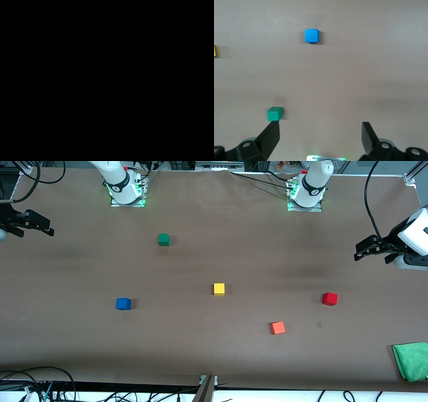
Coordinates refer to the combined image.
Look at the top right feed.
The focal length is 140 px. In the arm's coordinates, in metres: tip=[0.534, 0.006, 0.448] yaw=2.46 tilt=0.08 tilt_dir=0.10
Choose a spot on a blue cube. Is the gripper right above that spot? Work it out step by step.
Blue cube: pixel (311, 35)
Spot straight below the gripper: (333, 69)
Offset right in the picture: about -0.081 m
Offset up in the picture: about 0.136 m
Picture right, in the arm's axes = (cos(yaw), sin(yaw)) = (cos(2.46), sin(2.46)) = (-0.777, 0.630)
Picture up, in the arm's axes = (-sin(yaw), cos(yaw)) = (-0.630, -0.777)
Move = offset right * picture right + offset up * picture up = -0.081 * (-0.777, 0.630) + 0.136 * (-0.630, -0.777) = (-0.023, -0.157) m
Target = tip + move = (0.534, 0.006) + (-0.023, -0.157) = (0.511, -0.151) m
Length of the move = sqrt((-0.023)^2 + (-0.157)^2) = 0.159 m
Lined up (within 0.02 m)? 0.159 >= 0.02, so no
